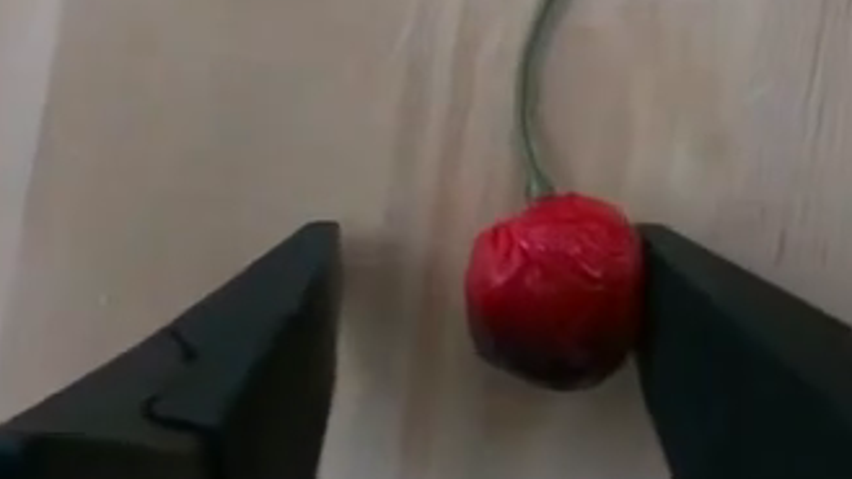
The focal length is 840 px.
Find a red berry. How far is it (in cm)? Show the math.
Position in the image: (558, 278)
Endpoints: (555, 195), (555, 387)
Apparent span = 387 - 195 = 192 px
Actual span ≈ 2.1 cm
Depth = focal length * actual span / apparent span = 840 * 2.1 / 192 = 9.2 cm
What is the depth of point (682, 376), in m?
0.088
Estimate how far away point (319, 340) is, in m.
0.088
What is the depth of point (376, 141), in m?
0.113
